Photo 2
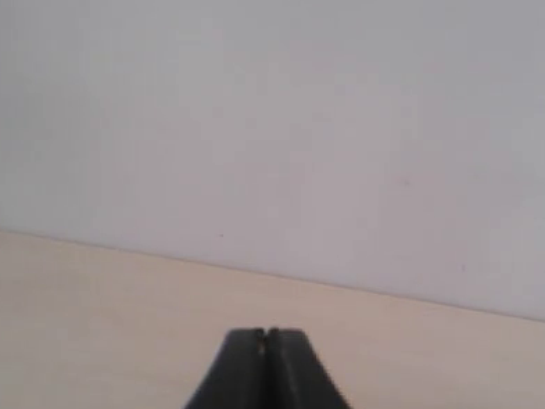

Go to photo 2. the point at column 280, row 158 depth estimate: 67.2 cm
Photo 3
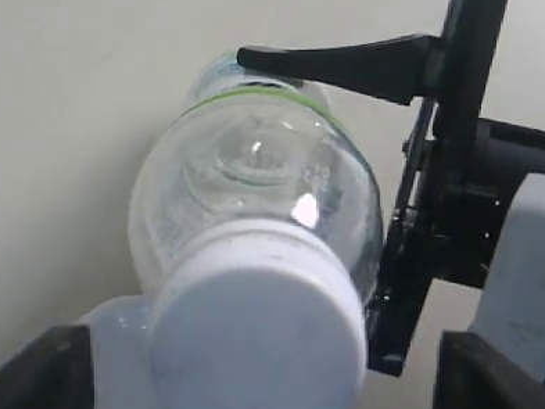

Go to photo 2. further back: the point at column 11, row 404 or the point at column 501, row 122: the point at column 501, row 122
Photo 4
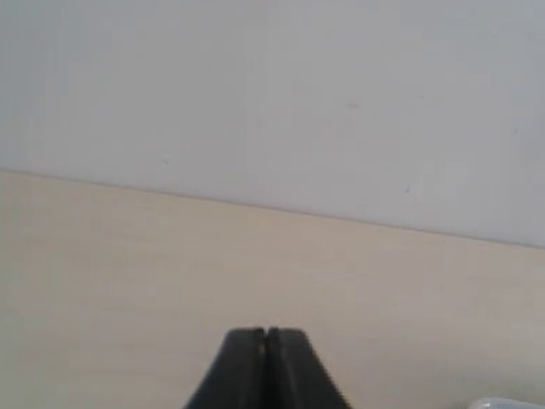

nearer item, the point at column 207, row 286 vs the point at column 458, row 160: the point at column 207, row 286
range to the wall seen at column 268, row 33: 63.0 cm
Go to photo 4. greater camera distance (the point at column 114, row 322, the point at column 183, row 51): the point at column 183, row 51
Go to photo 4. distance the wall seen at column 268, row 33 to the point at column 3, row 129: 27.4 cm
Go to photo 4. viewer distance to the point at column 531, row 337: 57.8 cm
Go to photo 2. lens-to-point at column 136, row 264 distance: 68.9 cm
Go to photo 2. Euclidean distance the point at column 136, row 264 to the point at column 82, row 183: 9.8 cm
